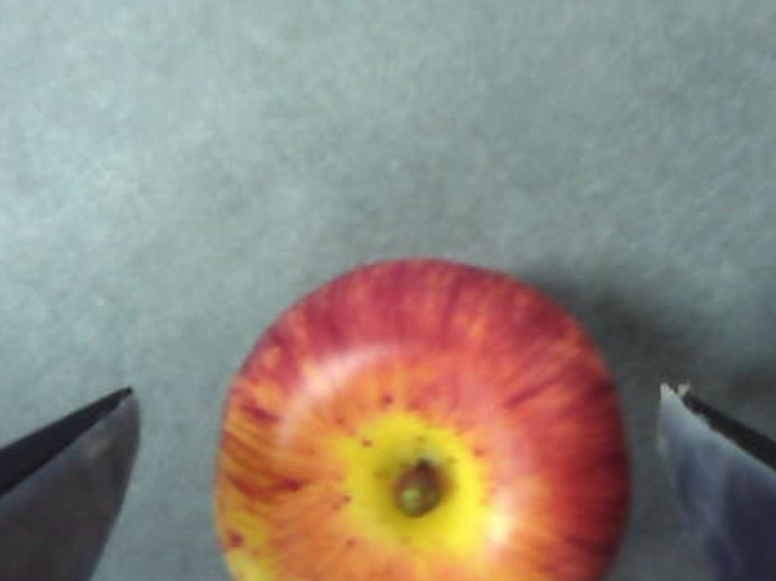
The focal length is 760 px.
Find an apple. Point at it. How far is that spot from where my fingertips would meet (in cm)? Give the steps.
Where the fingertips would meet: at (408, 408), depth ~ 13.4 cm
Apple: at (420, 449), depth ~ 11.7 cm
Ahead = object depth - fingertip depth = 11.7 - 13.4 = -1.7 cm
Right of the fingertips ~ 0.2 cm
Down from the fingertips ~ 0.3 cm
Distance = sqrt(ahead**2 + right**2 + down**2) = sqrt((-1.7)**2 + 0.2**2 + 0.3**2) = 1.7 cm
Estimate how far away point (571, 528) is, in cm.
11.2
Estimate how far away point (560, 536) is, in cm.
11.2
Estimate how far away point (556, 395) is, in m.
0.115
